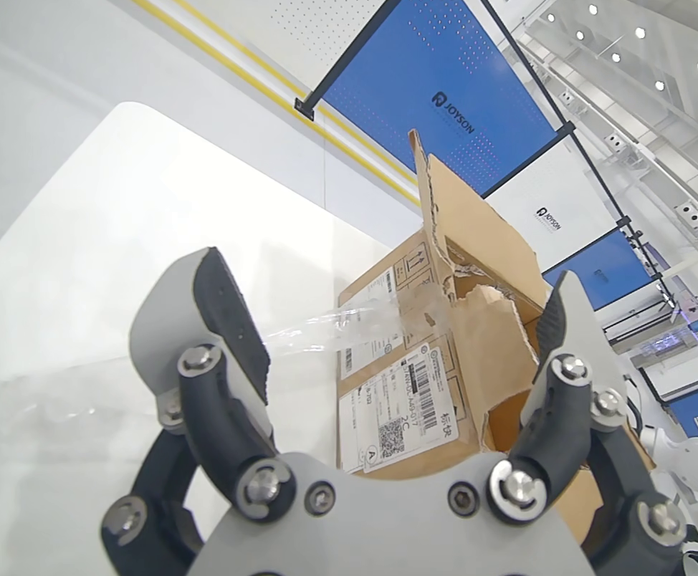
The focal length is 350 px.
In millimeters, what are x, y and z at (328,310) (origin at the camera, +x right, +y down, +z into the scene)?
(-25, 28, 446)

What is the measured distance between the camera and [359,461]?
1.044ft

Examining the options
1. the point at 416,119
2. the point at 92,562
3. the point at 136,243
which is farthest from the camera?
the point at 416,119

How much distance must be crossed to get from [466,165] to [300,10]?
1.446 m

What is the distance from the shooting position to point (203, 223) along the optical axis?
386 millimetres

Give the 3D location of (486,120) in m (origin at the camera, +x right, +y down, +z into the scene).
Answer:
(0.910, -1.117, 2.107)

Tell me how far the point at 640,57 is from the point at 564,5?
183.1 centimetres

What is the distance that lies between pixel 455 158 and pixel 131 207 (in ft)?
7.845

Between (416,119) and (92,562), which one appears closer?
(92,562)

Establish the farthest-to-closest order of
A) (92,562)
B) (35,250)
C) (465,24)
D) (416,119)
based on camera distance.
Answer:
(416,119), (465,24), (35,250), (92,562)

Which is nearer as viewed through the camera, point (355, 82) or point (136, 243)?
point (136, 243)

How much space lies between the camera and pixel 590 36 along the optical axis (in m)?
5.759

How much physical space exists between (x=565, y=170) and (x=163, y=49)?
8.765ft

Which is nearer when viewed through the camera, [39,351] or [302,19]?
[39,351]

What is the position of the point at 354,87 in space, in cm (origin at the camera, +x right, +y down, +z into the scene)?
(2.5, -120.0, 195.7)

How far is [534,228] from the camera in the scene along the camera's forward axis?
2899 mm

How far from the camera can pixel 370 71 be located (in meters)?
1.874

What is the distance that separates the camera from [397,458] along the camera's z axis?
28.5 centimetres

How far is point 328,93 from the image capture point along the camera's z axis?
199.0 cm

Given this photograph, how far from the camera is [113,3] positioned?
1.376 metres

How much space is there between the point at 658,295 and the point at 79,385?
517.7 centimetres

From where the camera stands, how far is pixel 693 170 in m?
5.013

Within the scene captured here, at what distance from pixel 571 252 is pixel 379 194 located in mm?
2244
